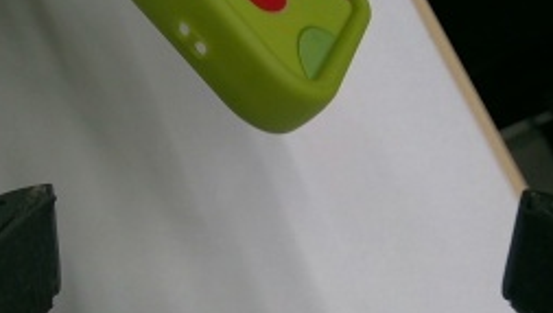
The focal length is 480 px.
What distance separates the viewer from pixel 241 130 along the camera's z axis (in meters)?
0.200

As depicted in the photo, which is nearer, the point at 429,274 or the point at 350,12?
the point at 350,12

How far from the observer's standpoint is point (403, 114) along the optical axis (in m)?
0.304

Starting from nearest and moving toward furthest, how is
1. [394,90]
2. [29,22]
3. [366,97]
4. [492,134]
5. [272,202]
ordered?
[29,22]
[272,202]
[366,97]
[394,90]
[492,134]

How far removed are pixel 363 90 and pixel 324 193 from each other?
8.7 cm

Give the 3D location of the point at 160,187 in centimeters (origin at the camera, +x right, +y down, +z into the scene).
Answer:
(-4.0, 1.1, 16.1)

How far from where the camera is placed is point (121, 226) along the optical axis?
145 mm

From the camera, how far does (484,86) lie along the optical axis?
4.804 feet

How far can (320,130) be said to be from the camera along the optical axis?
0.238 m

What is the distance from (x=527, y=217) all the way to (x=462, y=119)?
30.0cm

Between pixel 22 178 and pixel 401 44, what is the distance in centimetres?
28.1

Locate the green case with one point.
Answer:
(252,25)

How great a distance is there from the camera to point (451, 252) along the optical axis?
27.7 centimetres

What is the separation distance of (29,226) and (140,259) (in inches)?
3.12

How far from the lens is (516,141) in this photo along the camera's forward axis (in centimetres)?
156.4

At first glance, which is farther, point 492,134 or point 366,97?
point 492,134

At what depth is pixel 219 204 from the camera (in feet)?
0.577

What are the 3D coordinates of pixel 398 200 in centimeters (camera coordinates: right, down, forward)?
(6.5, 2.4, 26.1)
